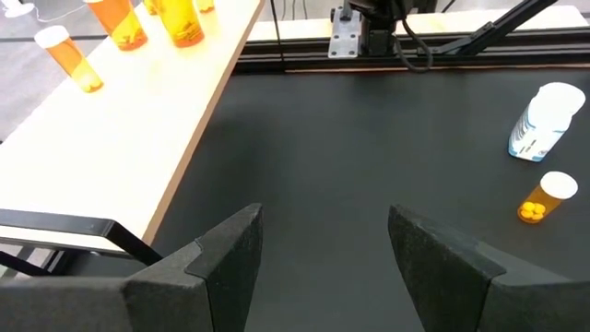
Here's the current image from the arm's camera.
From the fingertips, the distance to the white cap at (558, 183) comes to 287 millimetres.
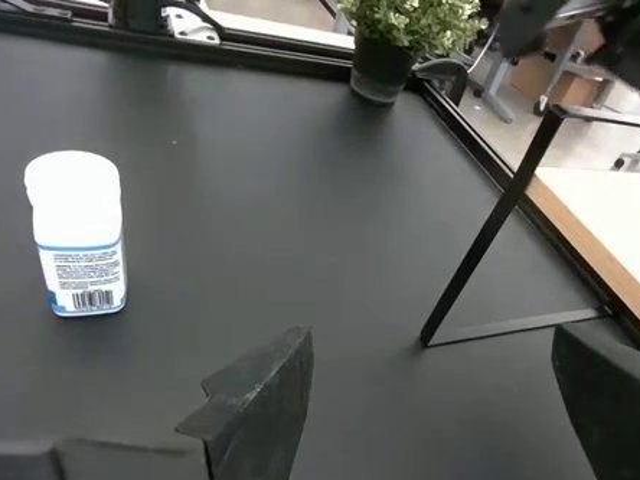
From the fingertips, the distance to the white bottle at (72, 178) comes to 209 millimetres.
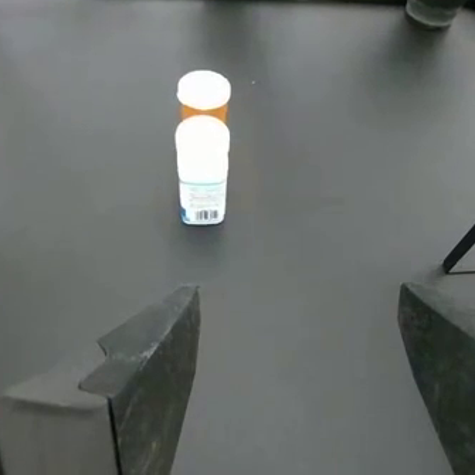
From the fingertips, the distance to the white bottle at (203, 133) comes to 248 millimetres.
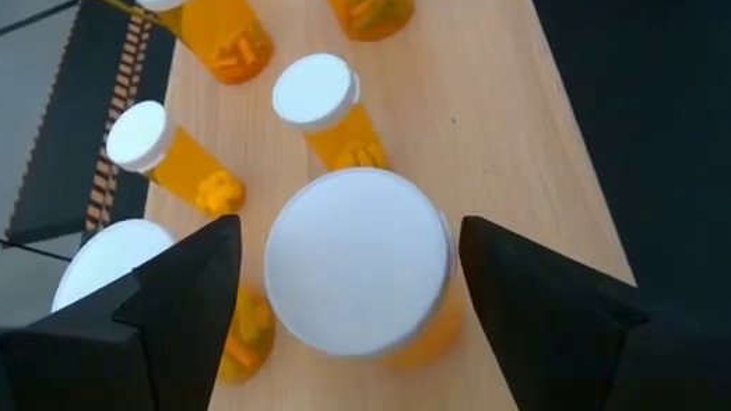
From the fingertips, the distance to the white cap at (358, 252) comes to 6 millimetres.
